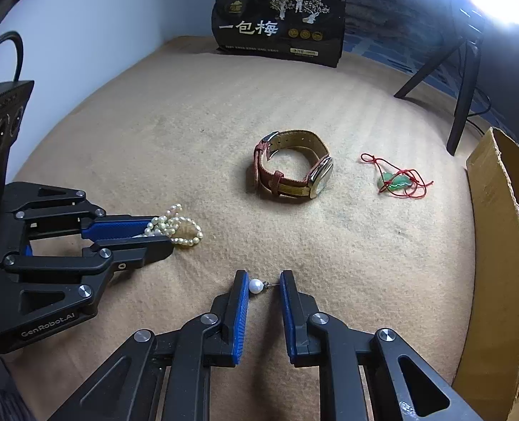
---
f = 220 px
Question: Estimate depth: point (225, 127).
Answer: The distance from the camera to point (225, 127) is 20.4 centimeters.

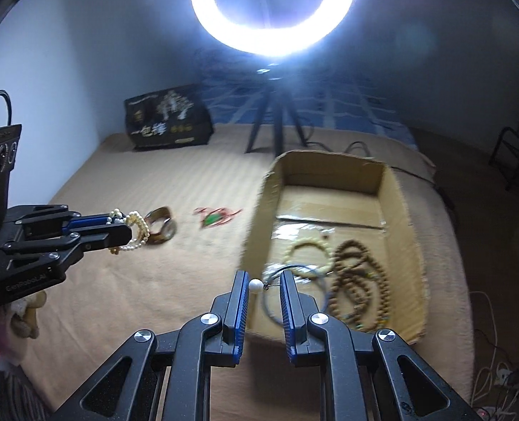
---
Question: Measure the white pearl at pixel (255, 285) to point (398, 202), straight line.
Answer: The 3D distance between the white pearl at pixel (255, 285) and point (398, 202) comes to 22.3 centimeters.

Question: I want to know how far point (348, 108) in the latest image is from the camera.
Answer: Seen from the camera, point (348, 108) in the latest image lies at a depth of 67.5 centimeters.

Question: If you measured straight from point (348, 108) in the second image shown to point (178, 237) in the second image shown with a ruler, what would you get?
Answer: From point (348, 108) in the second image shown to point (178, 237) in the second image shown it is 69.6 centimeters.

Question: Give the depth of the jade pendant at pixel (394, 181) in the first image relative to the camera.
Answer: The distance from the camera to the jade pendant at pixel (394, 181) in the first image is 15.4 centimeters.

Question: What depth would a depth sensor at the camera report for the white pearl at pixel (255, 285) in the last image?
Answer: Seen from the camera, the white pearl at pixel (255, 285) in the last image lies at a depth of 12.4 centimeters.

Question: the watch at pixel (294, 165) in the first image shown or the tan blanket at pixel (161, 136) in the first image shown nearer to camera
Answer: Of the two, the watch at pixel (294, 165) in the first image shown and the tan blanket at pixel (161, 136) in the first image shown, the one nearest the camera is the watch.

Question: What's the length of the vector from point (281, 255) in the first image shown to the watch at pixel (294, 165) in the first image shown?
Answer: A string stretched from point (281, 255) in the first image shown to the watch at pixel (294, 165) in the first image shown would measure 7.6 centimeters.

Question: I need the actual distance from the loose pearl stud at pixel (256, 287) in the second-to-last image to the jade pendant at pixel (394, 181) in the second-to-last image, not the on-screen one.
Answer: The real-world distance between the loose pearl stud at pixel (256, 287) in the second-to-last image and the jade pendant at pixel (394, 181) in the second-to-last image is approximately 13.5 centimeters.

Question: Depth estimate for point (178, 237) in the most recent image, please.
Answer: Judging by eye, point (178, 237) in the most recent image is 30.7 centimeters from the camera.

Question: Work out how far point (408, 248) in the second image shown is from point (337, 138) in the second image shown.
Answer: Point (337, 138) in the second image shown lies at a distance from point (408, 248) in the second image shown of about 34.2 centimeters.

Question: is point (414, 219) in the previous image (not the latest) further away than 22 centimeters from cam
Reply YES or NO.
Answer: NO

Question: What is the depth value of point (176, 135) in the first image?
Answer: From the lens, point (176, 135) in the first image is about 20.5 centimeters away.

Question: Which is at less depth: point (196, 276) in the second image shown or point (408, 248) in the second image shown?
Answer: Of point (408, 248) in the second image shown and point (196, 276) in the second image shown, the one nearer the lens is point (408, 248) in the second image shown.

